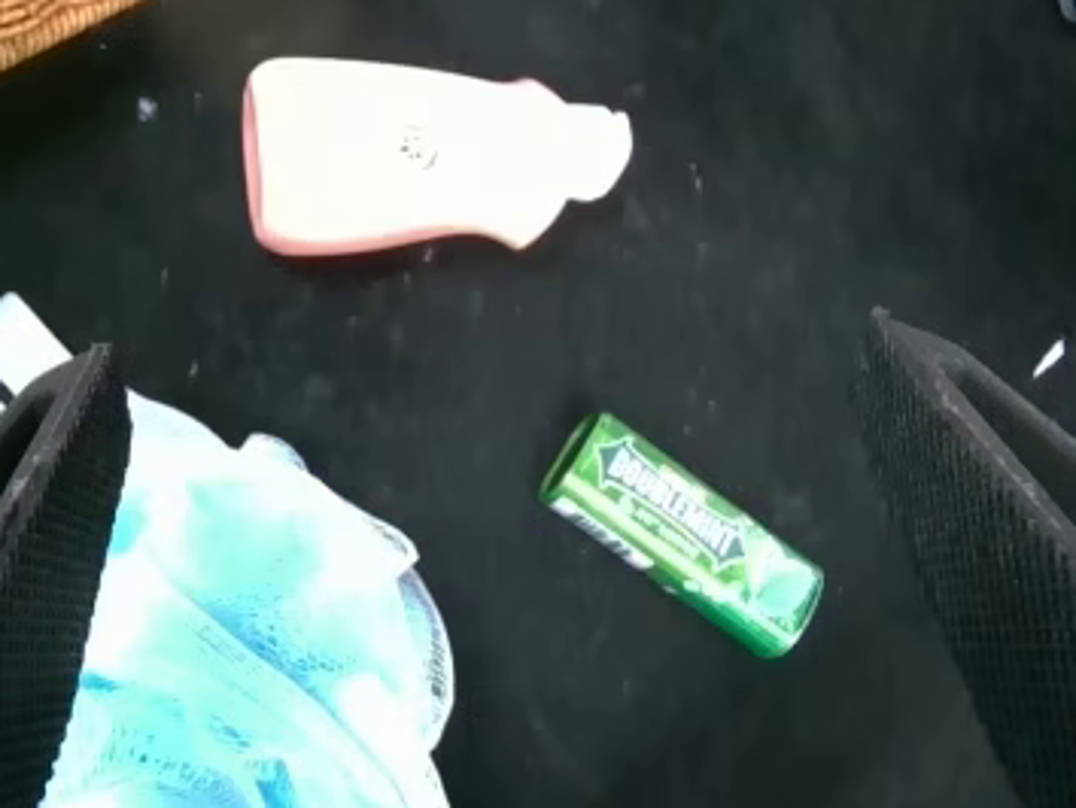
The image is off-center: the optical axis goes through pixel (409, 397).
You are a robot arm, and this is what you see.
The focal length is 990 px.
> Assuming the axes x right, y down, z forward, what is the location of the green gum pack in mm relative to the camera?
(58, 25, 269)
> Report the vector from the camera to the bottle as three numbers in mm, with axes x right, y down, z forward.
(-1, -66, 267)
